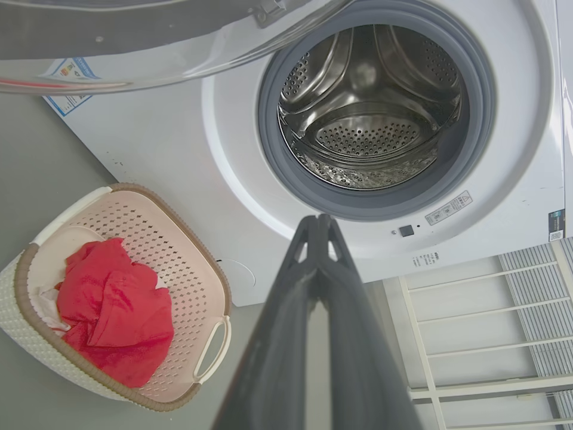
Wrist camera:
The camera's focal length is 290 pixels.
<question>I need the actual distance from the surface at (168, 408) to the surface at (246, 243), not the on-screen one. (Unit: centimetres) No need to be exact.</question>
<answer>29cm</answer>
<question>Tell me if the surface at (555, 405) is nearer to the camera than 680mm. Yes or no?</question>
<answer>no</answer>
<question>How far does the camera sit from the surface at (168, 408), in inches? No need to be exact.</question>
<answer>16in</answer>
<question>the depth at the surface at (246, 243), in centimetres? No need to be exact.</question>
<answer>61cm</answer>
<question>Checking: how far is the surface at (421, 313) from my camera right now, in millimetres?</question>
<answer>1972mm</answer>
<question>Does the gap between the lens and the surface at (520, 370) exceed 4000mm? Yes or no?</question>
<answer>no</answer>
